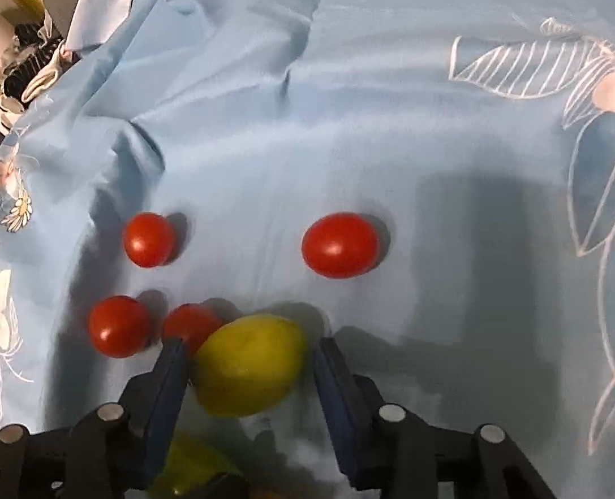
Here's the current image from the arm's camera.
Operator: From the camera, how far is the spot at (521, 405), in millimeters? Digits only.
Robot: 101
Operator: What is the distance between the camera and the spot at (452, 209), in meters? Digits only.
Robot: 0.140
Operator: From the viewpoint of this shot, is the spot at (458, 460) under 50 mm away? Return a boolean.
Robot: false
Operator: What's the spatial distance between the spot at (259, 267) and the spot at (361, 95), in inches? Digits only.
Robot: 3.8
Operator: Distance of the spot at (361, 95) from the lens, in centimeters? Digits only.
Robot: 15.8
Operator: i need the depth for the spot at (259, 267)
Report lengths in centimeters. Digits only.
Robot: 15.6
